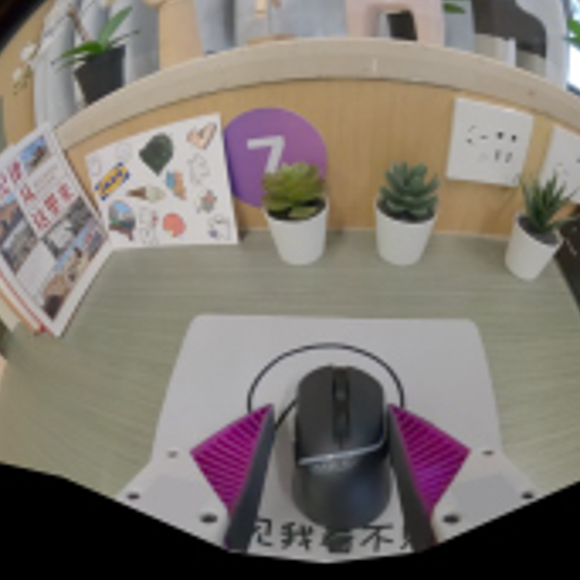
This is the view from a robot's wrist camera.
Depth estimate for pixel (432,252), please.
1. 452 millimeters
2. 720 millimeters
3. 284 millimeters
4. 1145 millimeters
3
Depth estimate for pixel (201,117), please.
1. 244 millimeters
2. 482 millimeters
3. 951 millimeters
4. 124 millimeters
1
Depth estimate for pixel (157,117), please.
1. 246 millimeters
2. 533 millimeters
1
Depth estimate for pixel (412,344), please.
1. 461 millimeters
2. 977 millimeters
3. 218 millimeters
3
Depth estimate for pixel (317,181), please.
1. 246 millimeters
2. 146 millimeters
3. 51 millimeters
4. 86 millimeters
1
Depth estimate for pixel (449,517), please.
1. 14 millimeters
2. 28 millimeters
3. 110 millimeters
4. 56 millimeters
4
